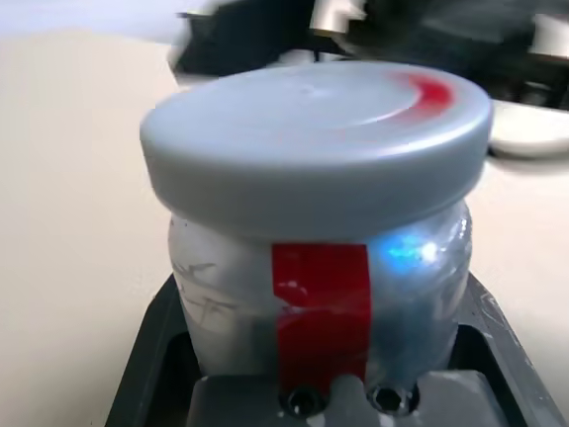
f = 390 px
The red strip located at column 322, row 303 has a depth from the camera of 0.061 m.
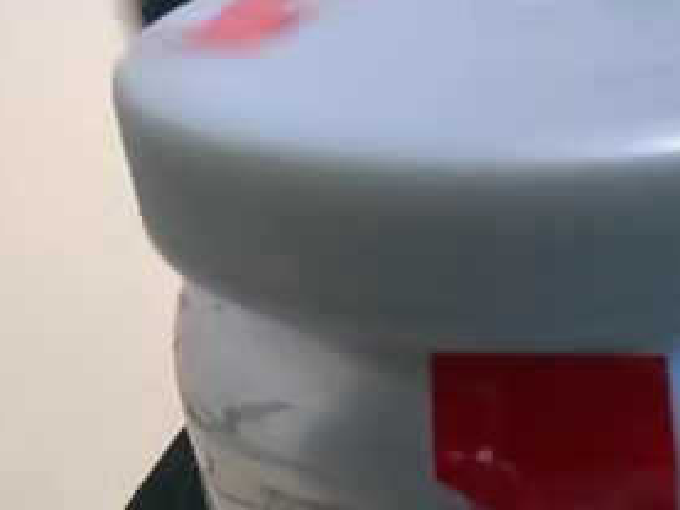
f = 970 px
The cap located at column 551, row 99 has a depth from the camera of 0.059 m.
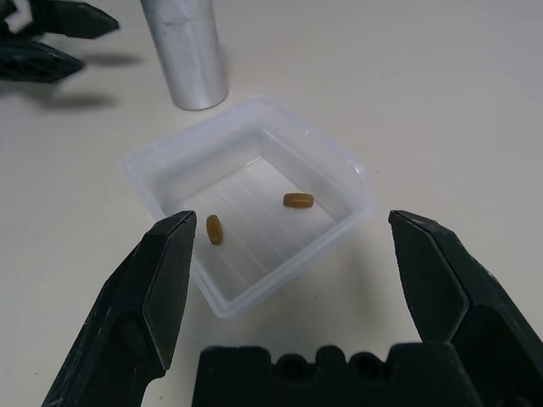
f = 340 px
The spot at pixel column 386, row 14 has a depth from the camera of 0.417 m.
